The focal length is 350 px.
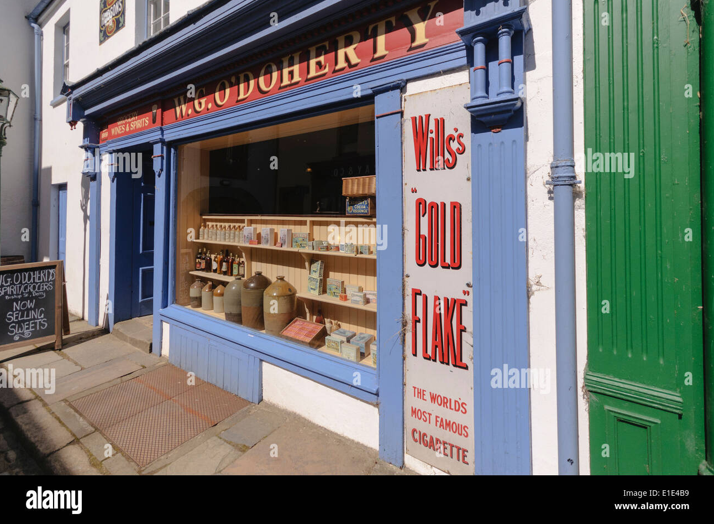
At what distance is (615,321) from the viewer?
7.09ft

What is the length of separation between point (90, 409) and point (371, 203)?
3.89 m

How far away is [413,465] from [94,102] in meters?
7.75

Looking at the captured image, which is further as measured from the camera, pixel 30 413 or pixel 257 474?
pixel 30 413

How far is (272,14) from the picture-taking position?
3483 mm

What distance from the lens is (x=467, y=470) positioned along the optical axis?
8.59 feet

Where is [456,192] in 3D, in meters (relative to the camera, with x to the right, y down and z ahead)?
(0.77, -0.53, 2.66)

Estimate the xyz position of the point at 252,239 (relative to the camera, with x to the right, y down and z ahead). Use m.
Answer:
(-1.54, -0.33, 5.08)

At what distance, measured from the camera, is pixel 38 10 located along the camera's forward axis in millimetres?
8220

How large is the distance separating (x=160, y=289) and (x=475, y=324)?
478 cm

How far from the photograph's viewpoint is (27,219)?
8565mm

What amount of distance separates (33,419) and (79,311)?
4.34 metres

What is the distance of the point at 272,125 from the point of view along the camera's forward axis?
4.13 metres

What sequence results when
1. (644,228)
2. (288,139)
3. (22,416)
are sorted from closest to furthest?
(644,228)
(22,416)
(288,139)

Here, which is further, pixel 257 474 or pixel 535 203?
pixel 257 474

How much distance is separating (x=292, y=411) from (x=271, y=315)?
1.13 meters

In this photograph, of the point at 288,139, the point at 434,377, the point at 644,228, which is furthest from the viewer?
the point at 288,139

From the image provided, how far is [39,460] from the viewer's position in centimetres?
308

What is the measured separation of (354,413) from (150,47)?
5.51 meters

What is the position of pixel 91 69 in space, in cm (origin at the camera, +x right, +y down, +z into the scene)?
(-517, -374, 672)

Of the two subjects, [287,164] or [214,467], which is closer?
[214,467]

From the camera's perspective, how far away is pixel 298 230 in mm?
4711

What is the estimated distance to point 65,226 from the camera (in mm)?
7876
